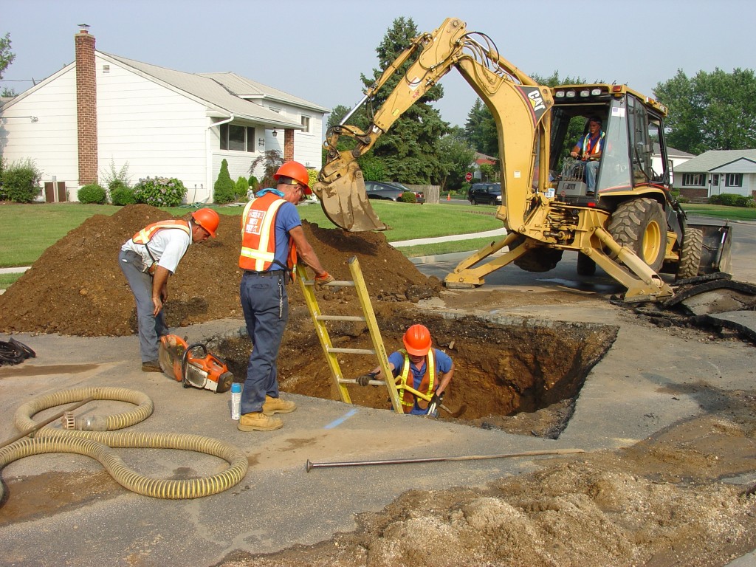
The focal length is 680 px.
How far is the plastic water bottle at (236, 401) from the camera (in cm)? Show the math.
Edges: (236, 382), (234, 420)
True size ~ 31.3 cm
Size in the image = sqrt((236 - 234)**2 + (420 - 382)**2) = 38 px
Distance = focal length * true size / size in the image = 680 * 31.3 / 38 = 560.1 cm
